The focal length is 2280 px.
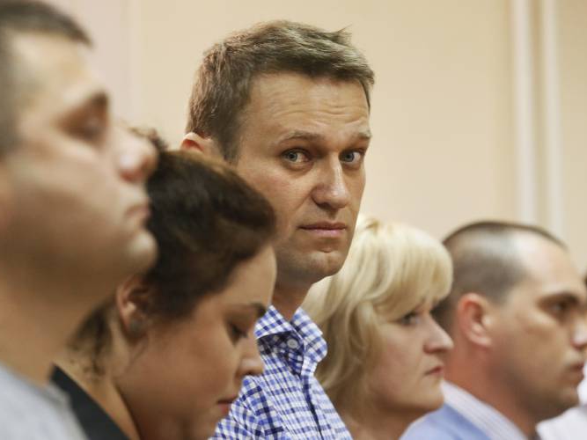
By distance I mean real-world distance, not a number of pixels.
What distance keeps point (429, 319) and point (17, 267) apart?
3.52 metres

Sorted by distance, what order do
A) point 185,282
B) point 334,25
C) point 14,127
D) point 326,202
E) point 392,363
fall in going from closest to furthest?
point 14,127 < point 185,282 < point 326,202 < point 392,363 < point 334,25

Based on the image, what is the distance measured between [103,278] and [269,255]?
3.36 ft

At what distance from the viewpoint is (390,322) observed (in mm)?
5438

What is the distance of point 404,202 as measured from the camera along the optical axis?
8883mm

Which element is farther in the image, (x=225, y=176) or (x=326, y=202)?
(x=326, y=202)

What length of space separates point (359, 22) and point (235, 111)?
437cm

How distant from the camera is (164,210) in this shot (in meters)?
2.95

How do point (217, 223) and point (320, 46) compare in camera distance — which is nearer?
point (217, 223)

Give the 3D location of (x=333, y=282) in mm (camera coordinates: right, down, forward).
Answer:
(94, 147, 5406)

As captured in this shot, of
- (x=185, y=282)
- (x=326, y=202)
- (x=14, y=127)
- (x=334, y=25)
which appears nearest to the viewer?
(x=14, y=127)

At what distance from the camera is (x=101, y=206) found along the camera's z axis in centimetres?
212

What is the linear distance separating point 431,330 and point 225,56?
1.28 meters

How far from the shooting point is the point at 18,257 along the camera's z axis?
6.78ft

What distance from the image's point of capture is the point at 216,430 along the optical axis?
362 centimetres

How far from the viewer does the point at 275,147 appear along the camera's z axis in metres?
4.28

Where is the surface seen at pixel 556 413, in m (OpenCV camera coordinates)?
(0.72, 0.53, 6.27)

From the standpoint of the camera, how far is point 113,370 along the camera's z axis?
9.76 feet

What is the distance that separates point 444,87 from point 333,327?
3.76m

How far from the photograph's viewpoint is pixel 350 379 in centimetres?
541

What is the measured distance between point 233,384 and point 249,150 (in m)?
1.23

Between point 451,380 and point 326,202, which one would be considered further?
point 451,380

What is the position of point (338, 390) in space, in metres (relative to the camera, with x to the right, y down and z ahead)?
(0.11, 0.40, 5.42)
